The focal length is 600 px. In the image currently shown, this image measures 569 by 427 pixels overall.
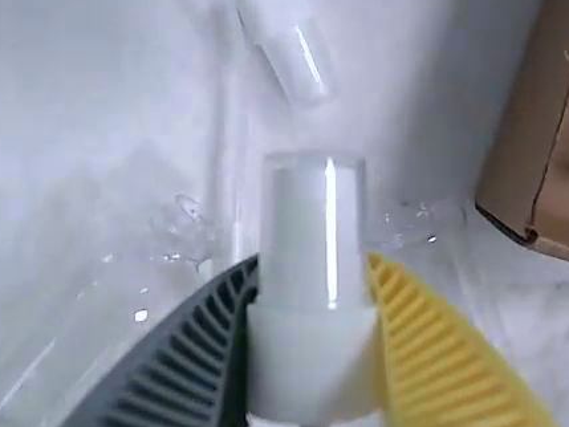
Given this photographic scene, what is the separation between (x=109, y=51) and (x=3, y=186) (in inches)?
2.35

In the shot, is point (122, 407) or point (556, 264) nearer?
point (122, 407)

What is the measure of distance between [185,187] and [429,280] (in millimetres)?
94

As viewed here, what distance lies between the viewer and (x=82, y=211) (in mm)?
218

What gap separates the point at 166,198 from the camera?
21.7 centimetres

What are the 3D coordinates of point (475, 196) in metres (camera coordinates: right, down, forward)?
(0.070, -0.006, 0.214)

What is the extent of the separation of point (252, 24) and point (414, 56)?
58 mm

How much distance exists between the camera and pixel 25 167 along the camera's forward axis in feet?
0.710

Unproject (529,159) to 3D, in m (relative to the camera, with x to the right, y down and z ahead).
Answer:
(0.076, -0.017, 0.179)

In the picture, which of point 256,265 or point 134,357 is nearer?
point 134,357

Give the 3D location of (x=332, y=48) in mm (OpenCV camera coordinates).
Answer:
(17, -58, 207)

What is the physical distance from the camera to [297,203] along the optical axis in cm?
11.5

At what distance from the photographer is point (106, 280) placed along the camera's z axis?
222 mm

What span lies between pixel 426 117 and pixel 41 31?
13.5 centimetres

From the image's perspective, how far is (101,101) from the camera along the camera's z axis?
8.34 inches

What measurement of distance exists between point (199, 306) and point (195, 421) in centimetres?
2.9

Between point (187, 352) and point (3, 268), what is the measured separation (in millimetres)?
145

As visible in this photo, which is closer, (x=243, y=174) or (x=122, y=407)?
(x=122, y=407)

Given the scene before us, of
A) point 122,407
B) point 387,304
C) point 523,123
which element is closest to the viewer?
point 122,407

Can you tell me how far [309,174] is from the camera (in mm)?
115

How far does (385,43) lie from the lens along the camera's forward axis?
206mm

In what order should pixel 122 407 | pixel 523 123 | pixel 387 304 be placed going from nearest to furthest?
pixel 122 407, pixel 387 304, pixel 523 123

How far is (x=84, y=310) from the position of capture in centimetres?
22.4
